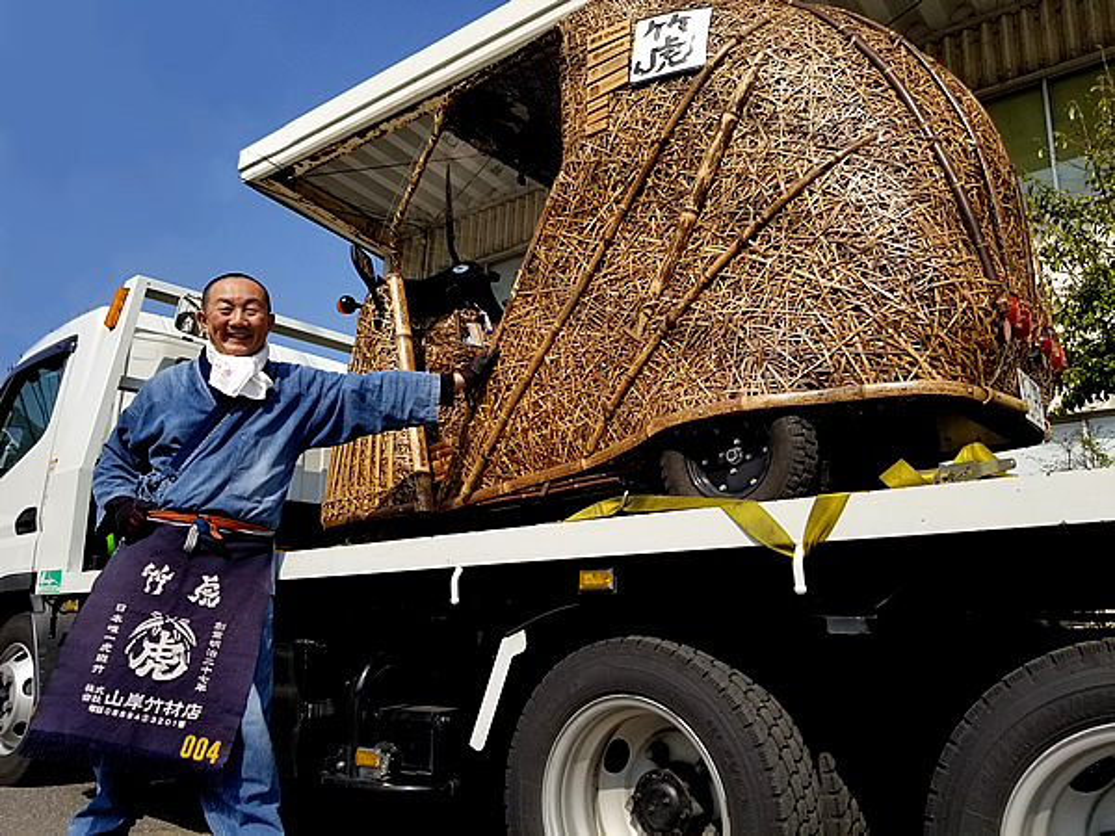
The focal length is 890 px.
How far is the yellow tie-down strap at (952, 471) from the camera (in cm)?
258.6
